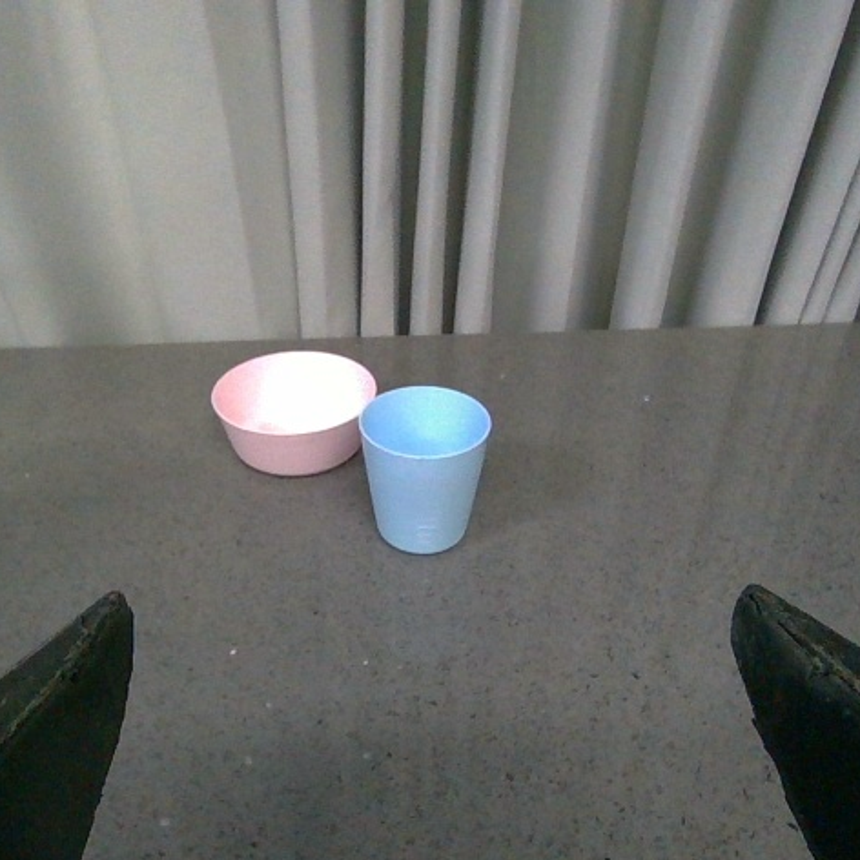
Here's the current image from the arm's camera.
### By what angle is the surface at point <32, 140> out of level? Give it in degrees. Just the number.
85

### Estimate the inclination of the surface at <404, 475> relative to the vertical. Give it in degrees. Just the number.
9

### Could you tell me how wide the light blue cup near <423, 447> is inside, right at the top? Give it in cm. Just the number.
7.0

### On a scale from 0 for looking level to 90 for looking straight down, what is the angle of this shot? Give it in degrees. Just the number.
32

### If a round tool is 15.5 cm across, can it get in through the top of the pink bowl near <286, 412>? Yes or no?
No

